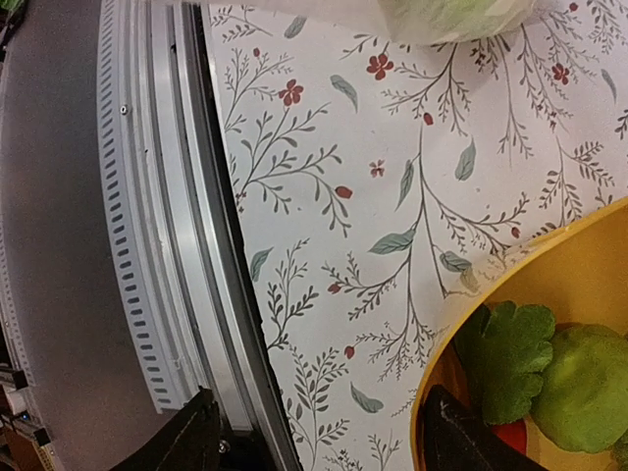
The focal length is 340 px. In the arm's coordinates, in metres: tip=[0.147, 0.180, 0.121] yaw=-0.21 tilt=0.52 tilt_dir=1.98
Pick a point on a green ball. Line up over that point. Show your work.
Green ball: at (579, 409)
Where the gripper would land: (377, 311)
Offset right in the picture ≈ 0.108 m
Offset up in the picture ≈ -0.031 m
Picture right, in the arm's axes = (cos(yaw), sin(yaw)) = (cos(-0.21), sin(-0.21)) = (0.978, -0.208)
Picture up, in the arm's axes = (-sin(yaw), cos(yaw)) = (0.208, 0.978)
Move = offset right × picture right + offset up × picture up = 0.108 × (0.978, -0.208) + (-0.031) × (0.208, 0.978) = (0.099, -0.053) m
New position = tip + move = (0.147, 0.180) + (0.099, -0.053) = (0.246, 0.127) m
Length of the move = √(0.099² + (-0.053)²) = 0.112 m
Already lined up (within 0.02 m)? 0.112 ≥ 0.02, so no
